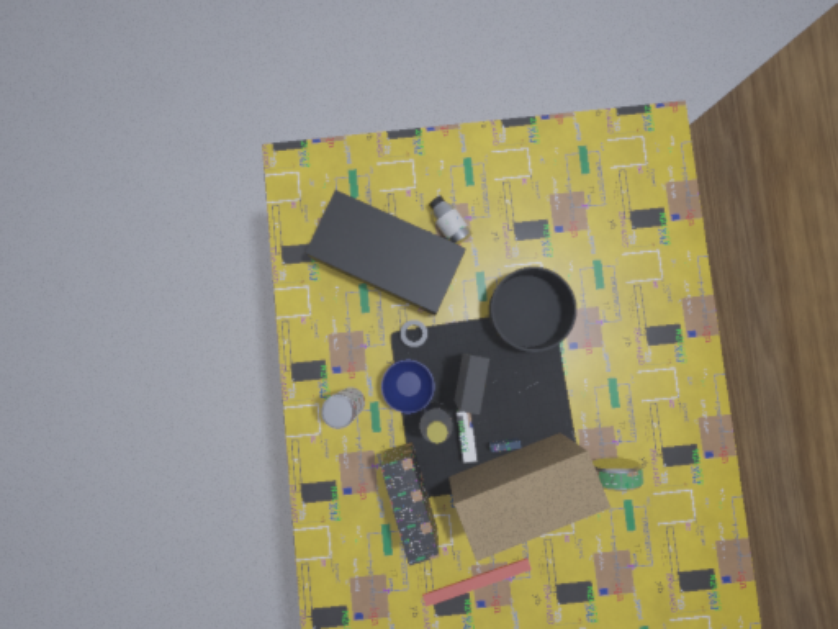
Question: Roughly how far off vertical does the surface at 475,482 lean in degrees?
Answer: ~0 deg

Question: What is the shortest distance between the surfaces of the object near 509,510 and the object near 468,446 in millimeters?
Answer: ~16 millimetres

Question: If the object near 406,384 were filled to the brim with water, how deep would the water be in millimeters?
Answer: ~46 millimetres

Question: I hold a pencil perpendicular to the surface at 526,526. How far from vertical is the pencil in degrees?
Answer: ~0 deg

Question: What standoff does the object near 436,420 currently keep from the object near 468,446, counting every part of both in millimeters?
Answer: ~15 millimetres

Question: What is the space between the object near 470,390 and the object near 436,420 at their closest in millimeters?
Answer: ~19 millimetres

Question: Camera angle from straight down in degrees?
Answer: ~4 deg

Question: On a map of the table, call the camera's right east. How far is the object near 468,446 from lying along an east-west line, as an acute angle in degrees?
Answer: ~83 deg

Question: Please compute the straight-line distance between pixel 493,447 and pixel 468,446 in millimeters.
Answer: ~44 millimetres

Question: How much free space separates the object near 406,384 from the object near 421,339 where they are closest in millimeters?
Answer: ~30 millimetres

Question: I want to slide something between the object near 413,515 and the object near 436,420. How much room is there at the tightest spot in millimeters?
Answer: ~36 millimetres

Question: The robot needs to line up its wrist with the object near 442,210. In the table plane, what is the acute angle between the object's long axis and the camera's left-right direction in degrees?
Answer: ~56 deg

